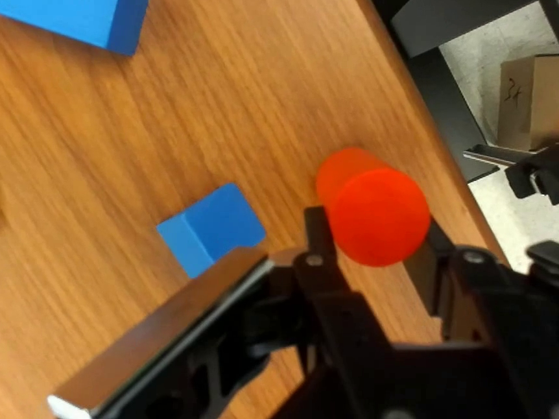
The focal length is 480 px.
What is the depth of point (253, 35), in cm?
19.8
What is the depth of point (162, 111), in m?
0.203
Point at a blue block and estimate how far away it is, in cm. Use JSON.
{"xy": [217, 226], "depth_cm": 19.3}
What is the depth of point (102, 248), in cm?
21.1
